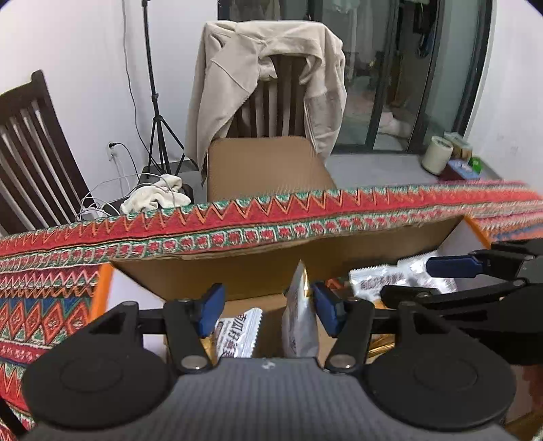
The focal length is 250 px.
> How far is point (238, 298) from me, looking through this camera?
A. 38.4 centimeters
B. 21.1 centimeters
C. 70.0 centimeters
B
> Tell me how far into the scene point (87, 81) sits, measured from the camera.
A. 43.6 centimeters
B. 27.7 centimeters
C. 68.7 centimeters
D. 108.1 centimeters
C
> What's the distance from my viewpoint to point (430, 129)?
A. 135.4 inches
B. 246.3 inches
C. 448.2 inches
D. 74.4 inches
D
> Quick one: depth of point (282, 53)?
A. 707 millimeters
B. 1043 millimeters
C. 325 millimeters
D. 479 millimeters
A
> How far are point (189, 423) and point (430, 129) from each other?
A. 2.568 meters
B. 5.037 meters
A
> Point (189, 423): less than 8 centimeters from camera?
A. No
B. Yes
B
